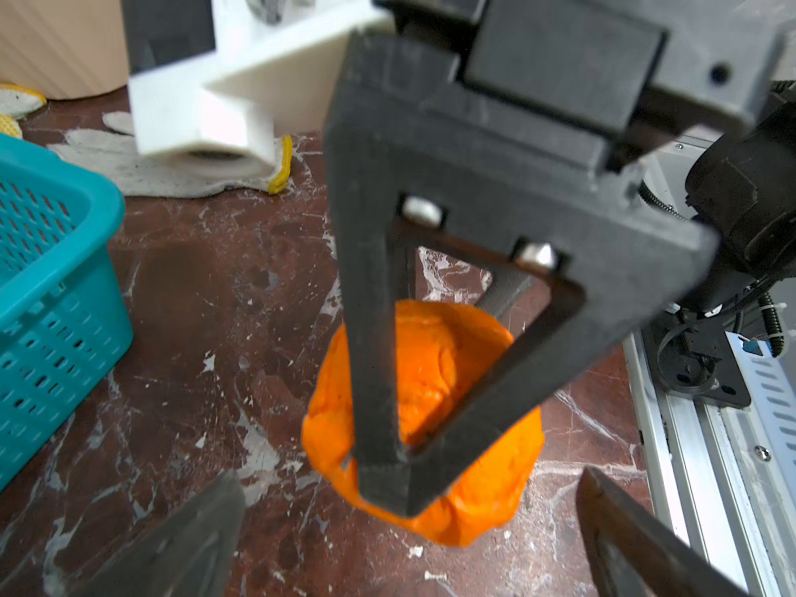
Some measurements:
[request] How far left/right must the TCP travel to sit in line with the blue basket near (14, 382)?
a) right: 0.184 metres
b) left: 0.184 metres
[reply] b)
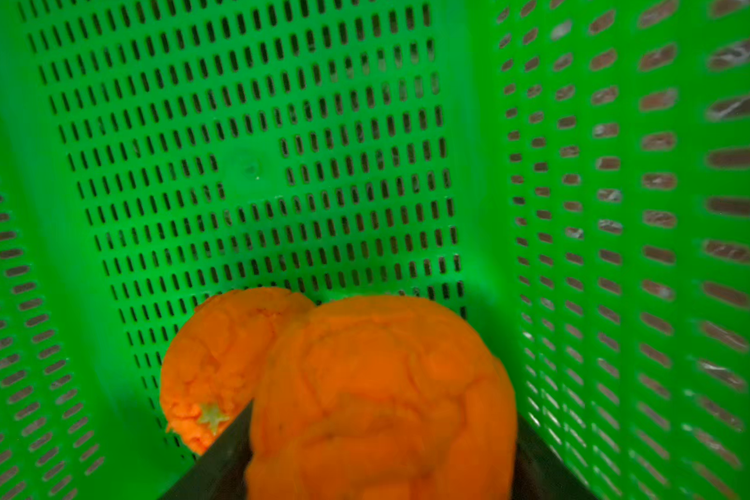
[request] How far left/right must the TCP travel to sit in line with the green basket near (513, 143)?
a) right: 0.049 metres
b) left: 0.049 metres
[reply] a)
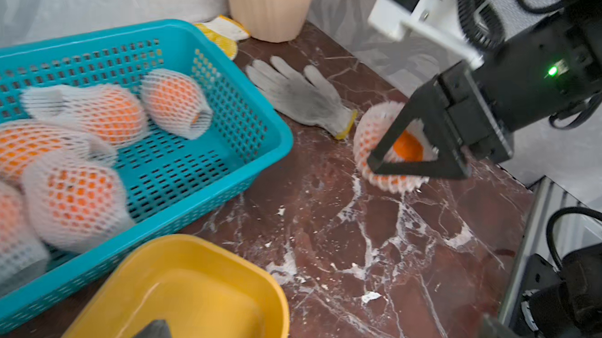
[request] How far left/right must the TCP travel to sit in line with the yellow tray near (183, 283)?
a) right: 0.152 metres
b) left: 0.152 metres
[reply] b)
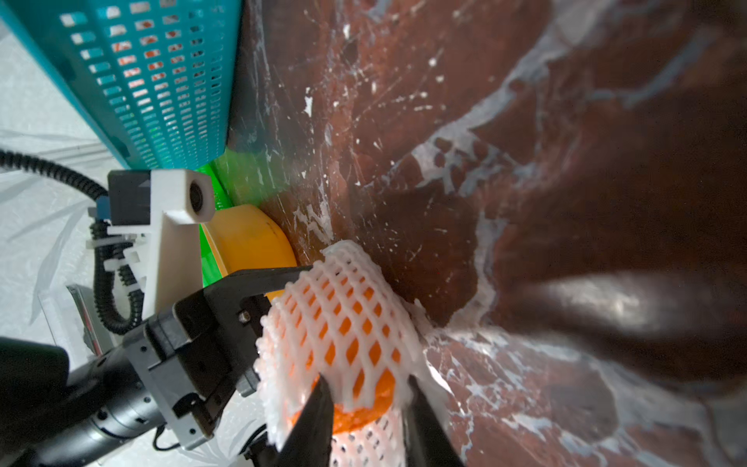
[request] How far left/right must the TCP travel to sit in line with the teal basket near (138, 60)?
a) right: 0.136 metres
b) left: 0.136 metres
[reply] b)
